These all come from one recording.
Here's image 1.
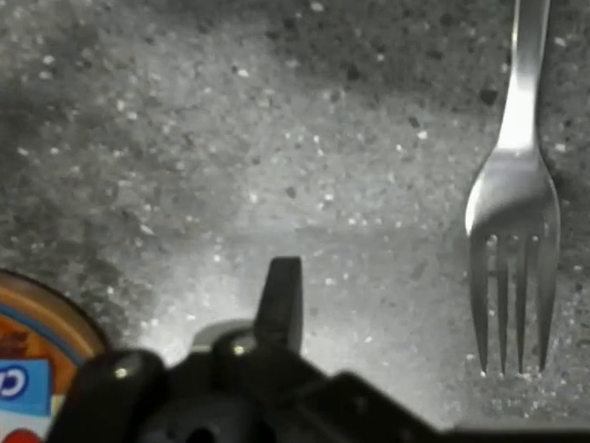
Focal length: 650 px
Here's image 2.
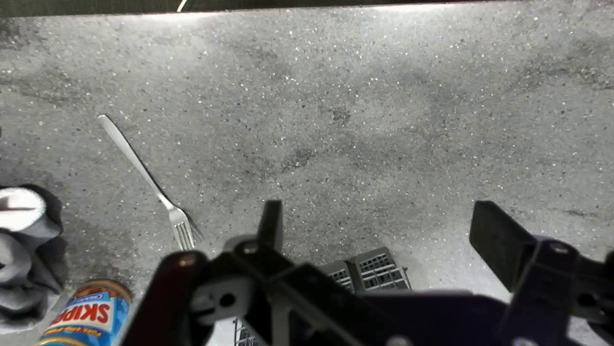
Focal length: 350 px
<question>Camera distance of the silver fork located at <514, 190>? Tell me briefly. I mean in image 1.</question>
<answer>It's roughly 0.160 metres from the lens.</answer>
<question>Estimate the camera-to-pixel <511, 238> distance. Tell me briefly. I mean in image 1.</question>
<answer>Depth: 0.168 metres.</answer>
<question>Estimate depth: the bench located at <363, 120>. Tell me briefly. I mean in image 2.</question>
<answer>Roughly 0.419 metres.</answer>
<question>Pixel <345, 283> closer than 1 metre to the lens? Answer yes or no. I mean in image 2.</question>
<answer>yes</answer>
